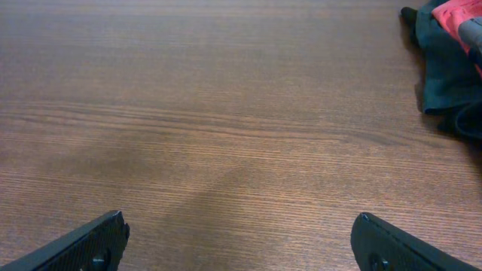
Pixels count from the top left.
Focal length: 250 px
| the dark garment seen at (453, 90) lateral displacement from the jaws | Right 25.0 centimetres. |
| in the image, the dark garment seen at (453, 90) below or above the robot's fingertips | Above. |
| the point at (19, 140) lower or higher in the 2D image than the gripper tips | Higher. |
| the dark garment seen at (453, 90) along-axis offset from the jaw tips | 21.0 centimetres. |
